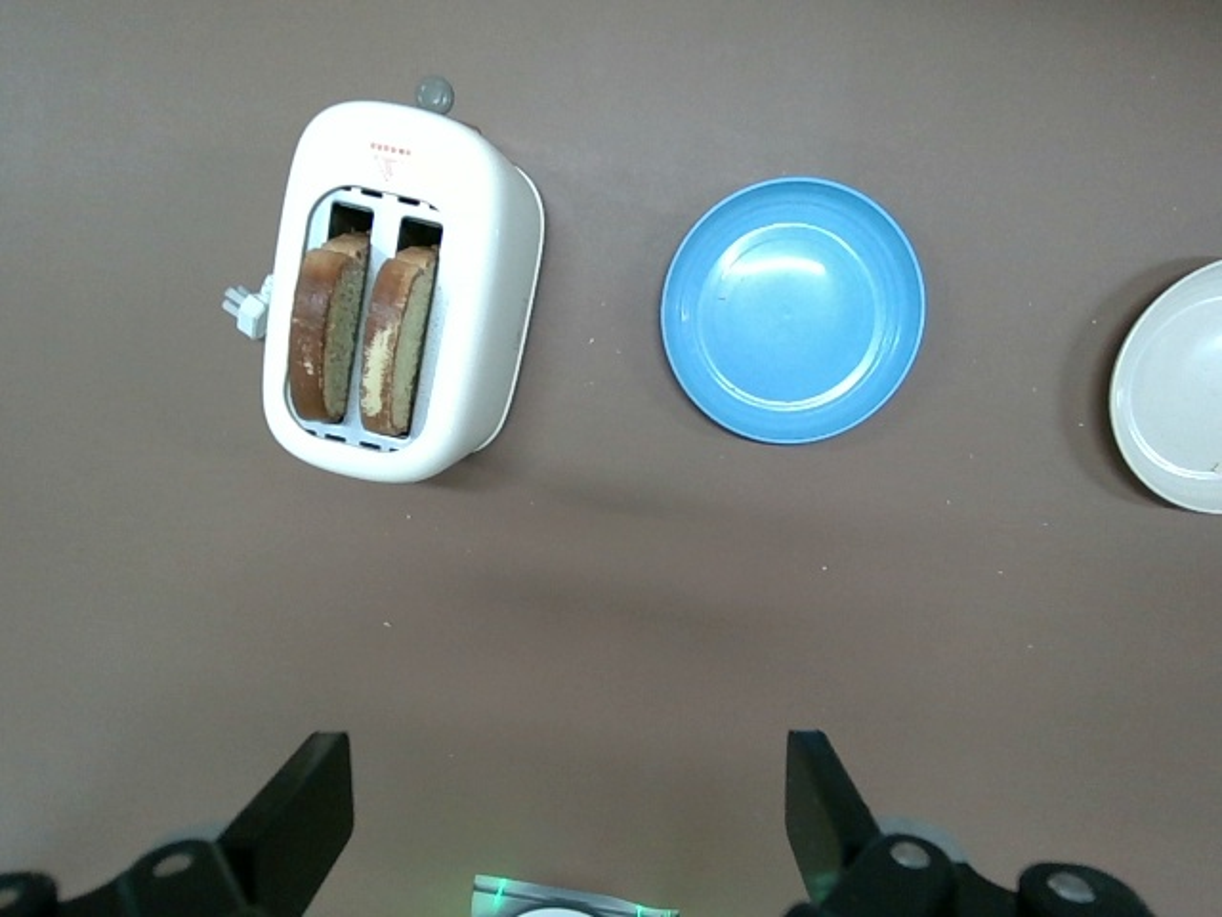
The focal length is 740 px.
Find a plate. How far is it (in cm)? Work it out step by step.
Location: (795, 287)
Opposite edges: (793, 178), (793, 442)
Size in pixels = 442 - 178 = 264 px
Real size ≈ 19.7 cm
Distance = focal length · real size / size in pixels = 740 · 19.7 / 264 = 55.2 cm
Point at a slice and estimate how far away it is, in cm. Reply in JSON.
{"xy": [329, 281], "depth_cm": 37.5}
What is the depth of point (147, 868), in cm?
10.2
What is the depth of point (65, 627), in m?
0.663
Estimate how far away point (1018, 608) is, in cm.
62.0
